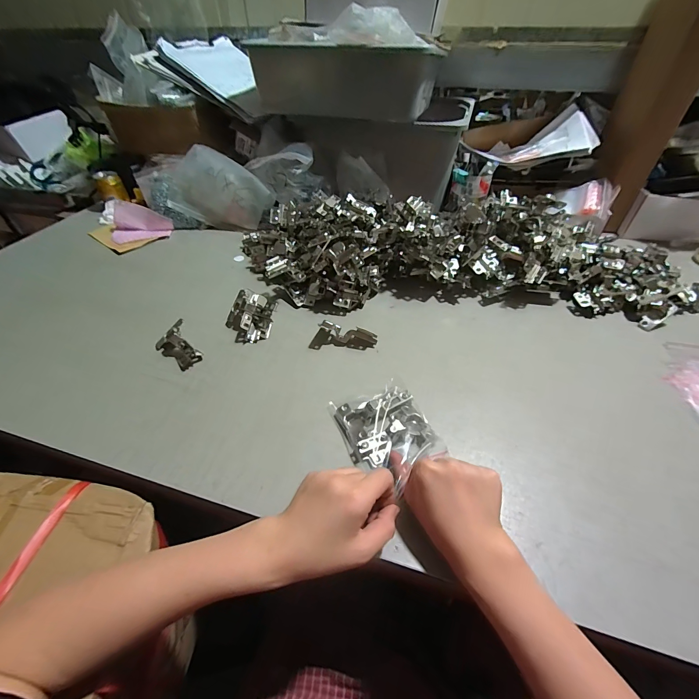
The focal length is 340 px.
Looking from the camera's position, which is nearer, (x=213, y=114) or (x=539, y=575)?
(x=539, y=575)

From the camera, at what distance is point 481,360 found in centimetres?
52.4

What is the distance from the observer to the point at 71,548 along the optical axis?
0.354 meters

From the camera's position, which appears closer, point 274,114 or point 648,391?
point 648,391

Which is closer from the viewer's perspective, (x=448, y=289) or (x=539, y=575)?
(x=539, y=575)

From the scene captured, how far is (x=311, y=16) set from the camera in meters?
0.653

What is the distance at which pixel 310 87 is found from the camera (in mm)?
730

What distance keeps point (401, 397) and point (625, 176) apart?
2.417 feet

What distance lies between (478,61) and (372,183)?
1.230 ft

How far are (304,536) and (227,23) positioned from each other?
1249 mm

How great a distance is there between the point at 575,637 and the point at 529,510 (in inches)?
4.62

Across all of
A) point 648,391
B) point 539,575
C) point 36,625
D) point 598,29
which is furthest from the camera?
point 598,29

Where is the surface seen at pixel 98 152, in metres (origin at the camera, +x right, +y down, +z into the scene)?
(-0.811, -0.637, 1.086)

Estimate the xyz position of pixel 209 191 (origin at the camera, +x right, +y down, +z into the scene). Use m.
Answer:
(-0.334, -0.376, 0.803)

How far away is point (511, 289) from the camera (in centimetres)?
63.3

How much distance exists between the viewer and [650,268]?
641 millimetres

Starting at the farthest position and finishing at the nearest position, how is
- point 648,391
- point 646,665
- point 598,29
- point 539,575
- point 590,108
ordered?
point 590,108 → point 598,29 → point 646,665 → point 648,391 → point 539,575

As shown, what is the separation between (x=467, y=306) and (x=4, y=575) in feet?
2.339

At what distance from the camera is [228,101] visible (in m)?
0.745

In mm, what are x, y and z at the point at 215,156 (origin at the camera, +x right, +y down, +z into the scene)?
(-305, -439, 764)

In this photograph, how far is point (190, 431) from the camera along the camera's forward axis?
1.469ft

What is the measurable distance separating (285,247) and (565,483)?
574 mm

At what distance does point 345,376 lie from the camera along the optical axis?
1.690 feet
